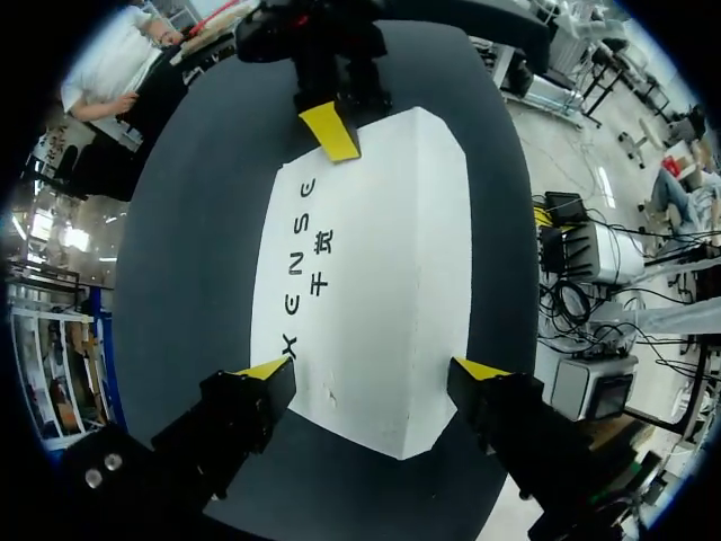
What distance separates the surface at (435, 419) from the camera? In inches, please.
4.5 in.
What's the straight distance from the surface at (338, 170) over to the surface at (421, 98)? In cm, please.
Looks like 20.2 cm.
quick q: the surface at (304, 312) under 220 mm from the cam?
Yes.
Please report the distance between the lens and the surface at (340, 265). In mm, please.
That's 130 mm.
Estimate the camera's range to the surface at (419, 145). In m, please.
About 0.114 m from the camera.
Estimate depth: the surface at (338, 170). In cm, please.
The depth is 14.3 cm.
